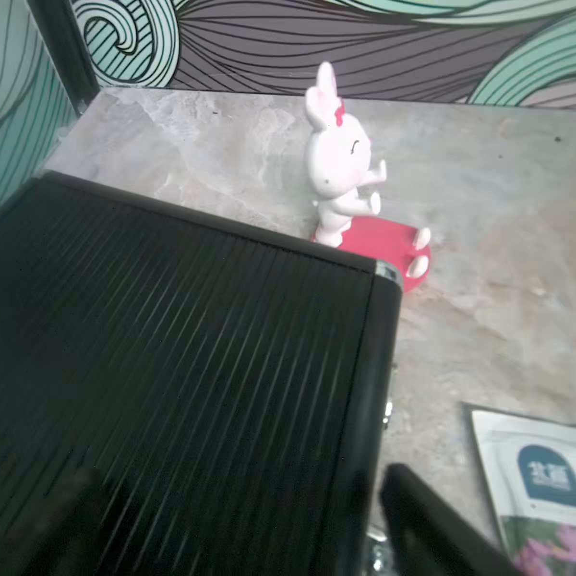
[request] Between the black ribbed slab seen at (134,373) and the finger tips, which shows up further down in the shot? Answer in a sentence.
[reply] In the shot, the finger tips appear further down.
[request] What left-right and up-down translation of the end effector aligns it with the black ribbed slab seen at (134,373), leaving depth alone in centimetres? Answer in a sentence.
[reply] Along its own axes, the gripper should go toward the black ribbed slab seen at (134,373) by 4.1 cm to the left and 0.6 cm up.
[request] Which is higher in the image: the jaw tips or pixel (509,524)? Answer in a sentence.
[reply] In the image, the jaw tips appear higher than pixel (509,524).
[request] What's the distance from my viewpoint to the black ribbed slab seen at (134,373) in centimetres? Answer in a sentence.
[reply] The image puts the black ribbed slab seen at (134,373) at a depth of 12.4 cm.
